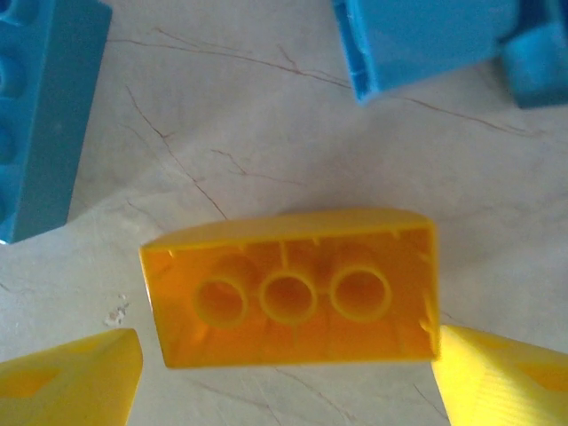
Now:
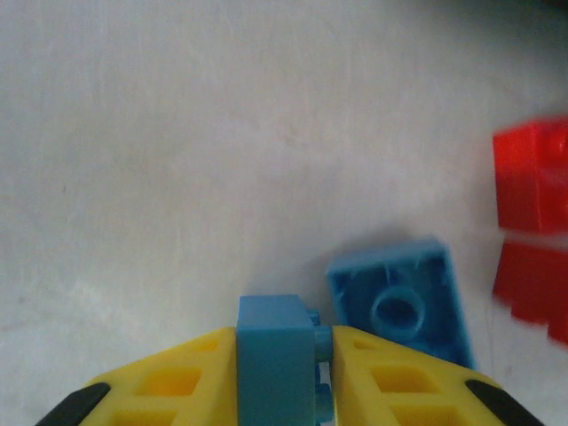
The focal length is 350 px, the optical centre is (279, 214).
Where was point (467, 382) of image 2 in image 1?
on the gripper
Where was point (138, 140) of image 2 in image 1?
out of view
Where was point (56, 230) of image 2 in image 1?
out of view
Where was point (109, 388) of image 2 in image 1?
on the gripper
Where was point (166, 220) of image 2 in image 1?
out of view
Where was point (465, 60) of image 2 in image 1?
out of view
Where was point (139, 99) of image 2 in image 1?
out of view
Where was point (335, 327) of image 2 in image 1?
on the gripper
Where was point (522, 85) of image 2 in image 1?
out of view
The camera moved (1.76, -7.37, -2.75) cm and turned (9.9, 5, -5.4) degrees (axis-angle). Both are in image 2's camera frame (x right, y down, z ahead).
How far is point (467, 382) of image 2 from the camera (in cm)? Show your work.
Same point in image 1: it moves with the camera, so can't triangulate
Depth ≈ 6.2 cm
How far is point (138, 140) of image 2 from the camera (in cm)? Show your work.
Same point in image 1: out of view, so can't triangulate
Depth ≈ 11.7 cm
